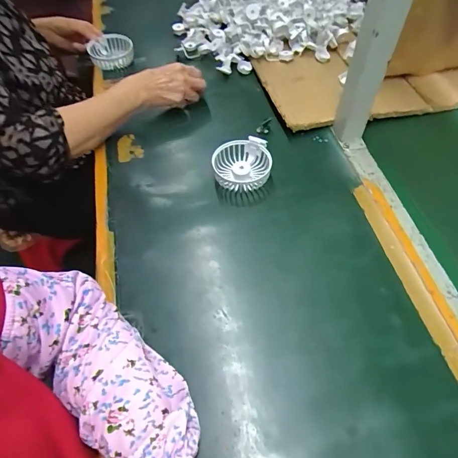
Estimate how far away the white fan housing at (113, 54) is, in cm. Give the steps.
Endpoints: (87, 51), (134, 51)
Physical span ≈ 9.2 cm
Span in pixels = 134 - 87 = 47 px
Focal length ≈ 360 px
Depth = focal length * physical span / span in pixels = 360 * 9.2 / 47 = 70.5 cm
